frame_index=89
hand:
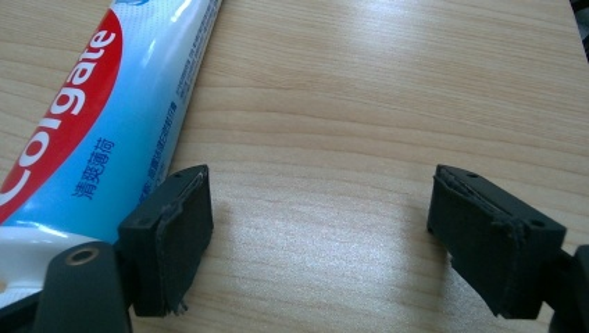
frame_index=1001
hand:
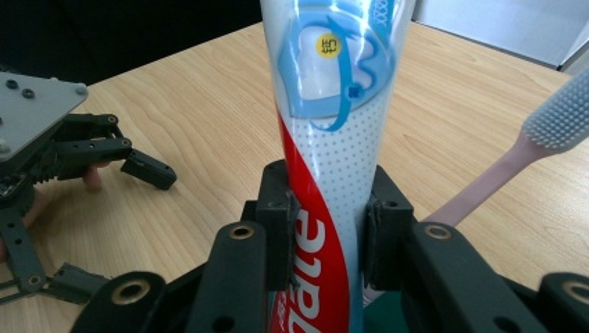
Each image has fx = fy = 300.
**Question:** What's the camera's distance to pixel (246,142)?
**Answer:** 11.5 in

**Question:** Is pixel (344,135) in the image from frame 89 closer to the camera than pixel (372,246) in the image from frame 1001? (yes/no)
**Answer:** No

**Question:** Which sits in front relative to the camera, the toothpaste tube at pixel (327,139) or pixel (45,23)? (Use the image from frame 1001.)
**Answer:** The toothpaste tube at pixel (327,139)

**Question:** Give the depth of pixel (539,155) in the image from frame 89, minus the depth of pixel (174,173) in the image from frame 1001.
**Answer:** -4.9 in

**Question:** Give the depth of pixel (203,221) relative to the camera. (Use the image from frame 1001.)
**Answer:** 9.3 in

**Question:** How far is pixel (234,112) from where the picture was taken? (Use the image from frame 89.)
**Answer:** 5.2 in

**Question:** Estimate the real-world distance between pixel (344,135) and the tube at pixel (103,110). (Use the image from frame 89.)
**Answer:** 3.4 in

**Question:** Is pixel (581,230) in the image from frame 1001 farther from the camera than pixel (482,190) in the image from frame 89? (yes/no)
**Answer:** Yes

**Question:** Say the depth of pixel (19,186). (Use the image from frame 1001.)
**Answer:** 6.7 in

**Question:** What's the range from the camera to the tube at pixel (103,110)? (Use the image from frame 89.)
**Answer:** 3.6 in

